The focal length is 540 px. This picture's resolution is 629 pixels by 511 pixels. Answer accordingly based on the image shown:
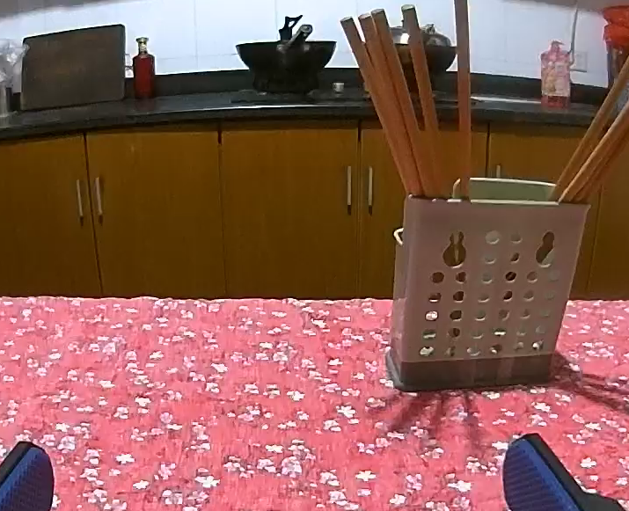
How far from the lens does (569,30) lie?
193.4 centimetres

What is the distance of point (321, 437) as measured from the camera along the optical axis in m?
0.332

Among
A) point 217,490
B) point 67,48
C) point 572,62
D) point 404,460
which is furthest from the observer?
point 572,62

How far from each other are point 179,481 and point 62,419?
0.362ft

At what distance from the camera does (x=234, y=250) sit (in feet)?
5.032

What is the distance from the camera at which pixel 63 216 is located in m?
1.455

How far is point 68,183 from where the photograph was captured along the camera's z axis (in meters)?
1.427

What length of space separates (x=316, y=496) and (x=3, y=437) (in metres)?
0.212

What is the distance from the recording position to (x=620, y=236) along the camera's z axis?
1.615m

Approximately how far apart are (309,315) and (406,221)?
179mm

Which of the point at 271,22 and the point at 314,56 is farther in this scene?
the point at 271,22

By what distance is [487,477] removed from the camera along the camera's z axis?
0.956 ft

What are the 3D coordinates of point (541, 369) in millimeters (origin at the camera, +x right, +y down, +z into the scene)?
(178, 87, 391)

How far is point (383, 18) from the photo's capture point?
0.267m

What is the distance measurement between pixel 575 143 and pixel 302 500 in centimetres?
155.0

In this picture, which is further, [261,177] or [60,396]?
[261,177]

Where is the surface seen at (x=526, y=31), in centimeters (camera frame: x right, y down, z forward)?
(85.5, -90.2, 193.1)

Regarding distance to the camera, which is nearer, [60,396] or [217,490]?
[217,490]

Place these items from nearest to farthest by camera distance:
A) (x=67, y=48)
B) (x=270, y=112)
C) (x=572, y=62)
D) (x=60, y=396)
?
(x=60, y=396) → (x=270, y=112) → (x=67, y=48) → (x=572, y=62)

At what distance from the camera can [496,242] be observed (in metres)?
0.348

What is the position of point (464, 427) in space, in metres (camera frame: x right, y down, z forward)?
(0.101, 0.113, 0.340)

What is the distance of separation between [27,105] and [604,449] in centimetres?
207.4

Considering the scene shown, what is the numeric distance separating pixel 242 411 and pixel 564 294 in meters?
0.247
